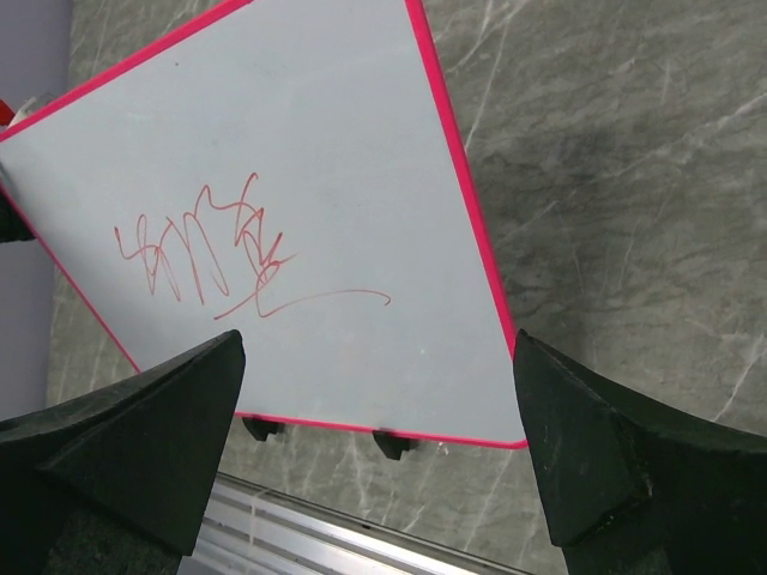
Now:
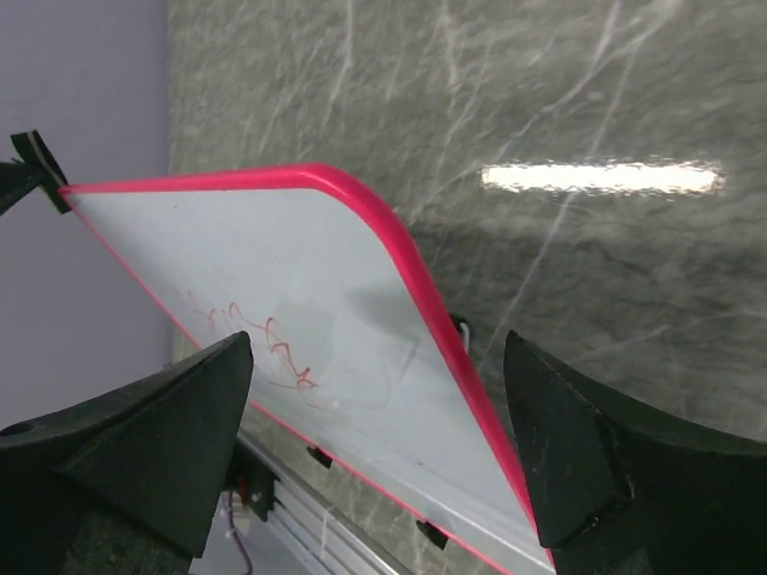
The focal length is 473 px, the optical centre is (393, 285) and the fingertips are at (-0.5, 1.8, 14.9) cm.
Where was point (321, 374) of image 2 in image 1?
[295, 233]
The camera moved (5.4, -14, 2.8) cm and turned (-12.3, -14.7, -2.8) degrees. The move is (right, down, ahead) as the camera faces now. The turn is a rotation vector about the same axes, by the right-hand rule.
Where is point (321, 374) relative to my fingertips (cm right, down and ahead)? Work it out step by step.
Match in image 1: (295, 233)
Lens distortion: small
Without the rotation = (295, 233) rotated by (12.3, 14.7, 2.8) degrees = (422, 126)
Disparity in y = 126 - 374 = -248 px
Pixels from centre = 126 - 285 = -159 px
Depth = (focal length · move down - pixels from centre · move ahead) / disparity = (473 · (-14) - (-159) · 2.8) / (-248) = (-6622 - (-445.2)) / (-248) = -6176.8 / (-248) = 24.9 cm
Right of the camera = (x - centre x) · depth / focal length = (321 - 393) · 24.9 / 473 = -3.8 cm
Down from the camera = (y - centre y) · depth / focal length = (374 - 285) · 24.9 / 473 = 4.7 cm
Offset = (right, down, depth) - fingertips = (-3.8, 4.7, 24.9) - (-0.5, 1.8, 14.9) = (-3.3, 2.9, 10.0) cm
Would the fingertips close on that exact spot? no
